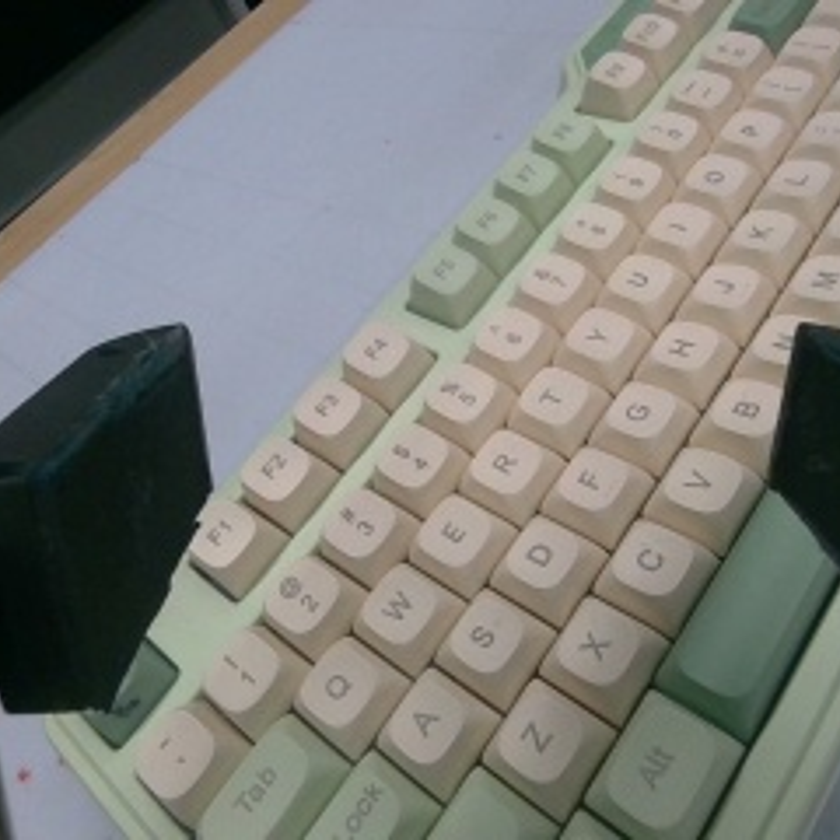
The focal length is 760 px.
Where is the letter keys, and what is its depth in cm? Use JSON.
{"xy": [551, 526], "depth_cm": 15.2}
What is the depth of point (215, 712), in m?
0.154
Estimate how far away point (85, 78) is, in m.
1.501
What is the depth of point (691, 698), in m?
0.129
